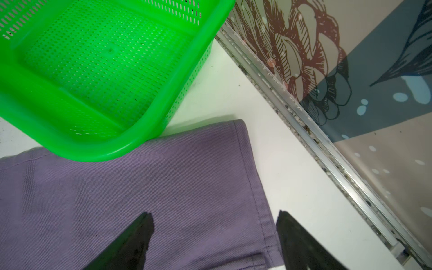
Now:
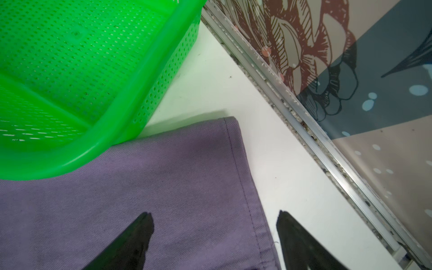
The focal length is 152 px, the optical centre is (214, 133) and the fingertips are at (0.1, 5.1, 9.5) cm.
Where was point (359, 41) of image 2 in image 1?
[349, 56]
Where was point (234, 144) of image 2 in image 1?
[242, 143]
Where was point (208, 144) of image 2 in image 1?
[219, 142]
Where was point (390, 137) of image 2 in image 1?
[383, 138]
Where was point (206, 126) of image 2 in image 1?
[218, 127]
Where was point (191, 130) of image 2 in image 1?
[205, 131]
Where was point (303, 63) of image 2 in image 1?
[304, 73]
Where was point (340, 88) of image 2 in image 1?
[337, 95]
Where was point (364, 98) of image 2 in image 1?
[357, 104]
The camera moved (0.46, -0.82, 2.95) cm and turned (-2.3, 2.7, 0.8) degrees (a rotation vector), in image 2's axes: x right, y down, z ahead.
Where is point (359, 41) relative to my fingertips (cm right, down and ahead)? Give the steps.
Same point in image 1: (349, 56)
Lens distortion: small
Without the rotation = (349, 56) rotated by (2.3, -2.7, -0.8) degrees = (338, 50)
Parallax in x = 338 − 359 = -21 px
Pixels from centre = 338 − 214 = 124 px
Depth = (focal length × move right − pixels from centre × move ahead) ÷ parallax = (152 × 0.46 − 124 × 2.95) ÷ (-21) = (69.92 − 365.8) ÷ (-21) = -295.88 ÷ (-21) = 14.1 cm
Right of the camera ≈ 13.5 cm
Down from the camera ≈ -8.0 cm
Offset = (right, down, depth) − fingertips = (13.5, -8.0, 14.1) − (0.1, 5.1, 9.5) = (13.4, -13.1, 4.6) cm
Between the fingers? no
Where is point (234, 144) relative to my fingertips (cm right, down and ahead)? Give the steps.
Same point in image 1: (242, 143)
Lens distortion: small
Without the rotation = (242, 143) rotated by (2.3, -2.7, -0.8) degrees = (235, 136)
Parallax in y = 136 − 144 = -8 px, too small to triangulate
Estimated depth ≈ 17.4 cm
Right of the camera = (x − centre x) × depth ÷ focal length = (234 − 214) × 17.4 ÷ 152 = 2.3 cm
Down from the camera = (y − centre y) × depth ÷ focal length = (144 − 133) × 17.4 ÷ 152 = 1.3 cm
Offset = (right, down, depth) − fingertips = (2.3, 1.3, 17.4) − (0.1, 5.1, 9.5) = (2.2, -3.8, 7.9) cm
Between the fingers? no
